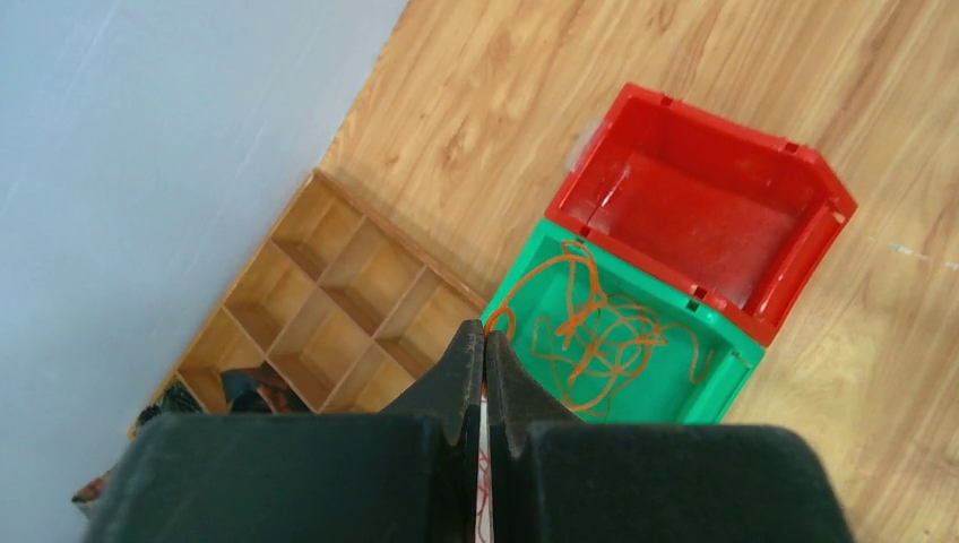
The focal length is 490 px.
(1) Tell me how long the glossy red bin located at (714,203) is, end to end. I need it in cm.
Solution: 18.1
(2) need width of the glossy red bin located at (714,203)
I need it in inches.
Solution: 4.7
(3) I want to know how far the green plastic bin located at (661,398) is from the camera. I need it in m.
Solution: 0.387
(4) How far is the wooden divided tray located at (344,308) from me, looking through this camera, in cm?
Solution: 45.9
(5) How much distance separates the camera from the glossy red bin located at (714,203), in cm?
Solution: 39.9
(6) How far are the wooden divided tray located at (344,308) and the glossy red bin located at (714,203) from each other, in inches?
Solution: 13.3
